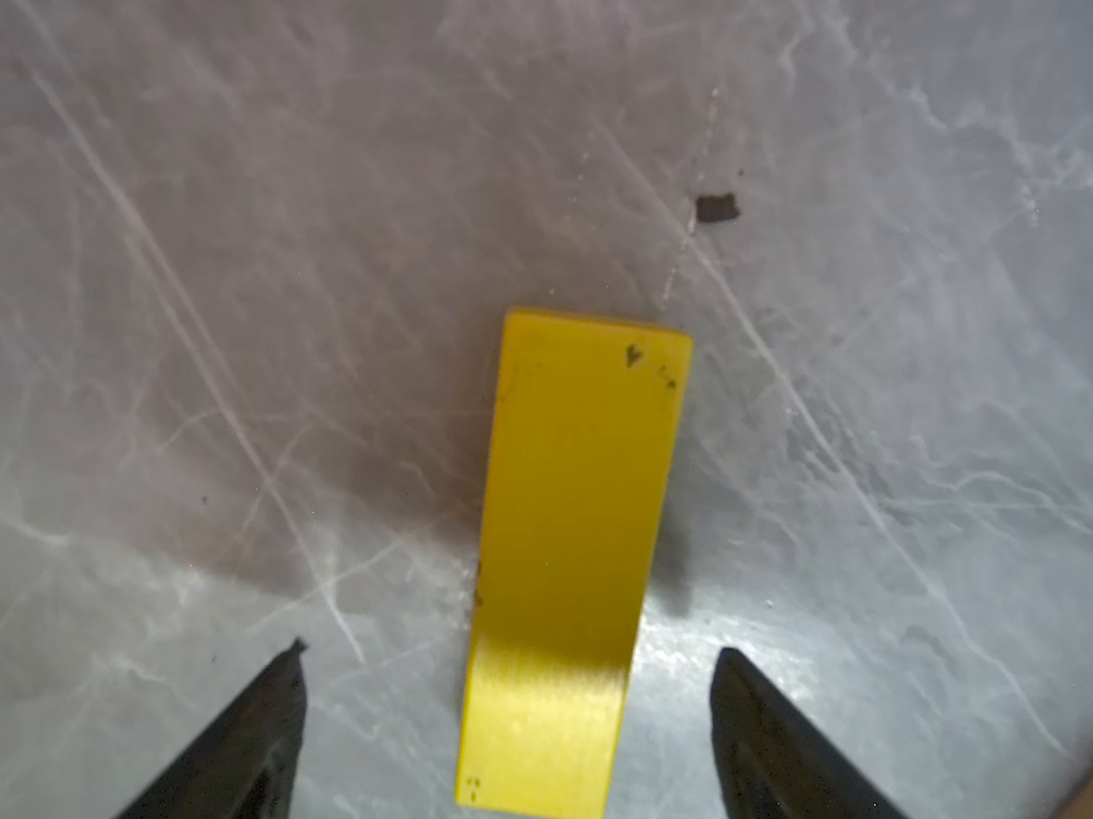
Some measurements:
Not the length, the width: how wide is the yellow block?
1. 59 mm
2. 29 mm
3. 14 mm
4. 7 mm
2.
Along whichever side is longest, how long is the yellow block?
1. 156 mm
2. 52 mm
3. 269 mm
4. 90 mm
4.
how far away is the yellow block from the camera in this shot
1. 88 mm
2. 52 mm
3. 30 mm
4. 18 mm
1.
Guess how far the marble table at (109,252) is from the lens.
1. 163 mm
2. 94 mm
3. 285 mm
2.
